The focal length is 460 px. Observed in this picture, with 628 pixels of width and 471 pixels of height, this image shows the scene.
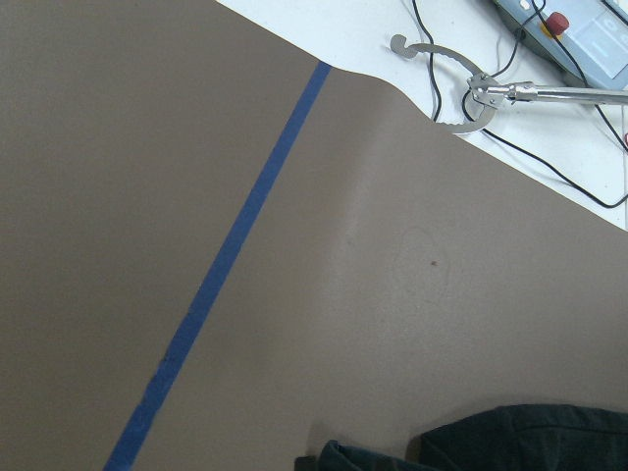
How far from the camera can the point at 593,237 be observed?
361 mm

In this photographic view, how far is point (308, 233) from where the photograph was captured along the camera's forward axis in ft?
0.902

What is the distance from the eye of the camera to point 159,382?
0.215 m

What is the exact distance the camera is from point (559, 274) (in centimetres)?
33.2

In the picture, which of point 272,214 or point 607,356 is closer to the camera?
point 272,214

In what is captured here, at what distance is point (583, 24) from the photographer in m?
0.655

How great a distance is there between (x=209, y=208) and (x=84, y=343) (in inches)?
3.72

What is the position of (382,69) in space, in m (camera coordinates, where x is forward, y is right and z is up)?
(0.521, 0.077, 0.193)

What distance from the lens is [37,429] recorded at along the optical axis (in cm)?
19.1

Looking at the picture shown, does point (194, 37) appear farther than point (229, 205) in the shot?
Yes

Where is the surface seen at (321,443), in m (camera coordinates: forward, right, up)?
(0.228, 0.003, -0.102)

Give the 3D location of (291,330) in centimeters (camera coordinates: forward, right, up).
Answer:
(24.7, -1.2, -5.0)

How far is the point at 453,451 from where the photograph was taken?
24.0 cm

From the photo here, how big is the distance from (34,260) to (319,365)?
0.150 meters

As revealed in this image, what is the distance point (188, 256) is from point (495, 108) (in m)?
0.421

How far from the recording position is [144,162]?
25.9 centimetres

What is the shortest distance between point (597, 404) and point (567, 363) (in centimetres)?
3.1

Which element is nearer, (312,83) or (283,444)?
(283,444)

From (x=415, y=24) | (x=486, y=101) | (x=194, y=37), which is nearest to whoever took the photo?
(x=194, y=37)

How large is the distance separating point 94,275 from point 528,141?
51.5 cm

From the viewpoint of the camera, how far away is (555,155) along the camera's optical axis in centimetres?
56.4

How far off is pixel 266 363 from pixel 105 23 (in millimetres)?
234

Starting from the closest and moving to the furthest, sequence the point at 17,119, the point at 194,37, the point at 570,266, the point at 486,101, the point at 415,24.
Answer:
the point at 17,119 → the point at 194,37 → the point at 570,266 → the point at 486,101 → the point at 415,24
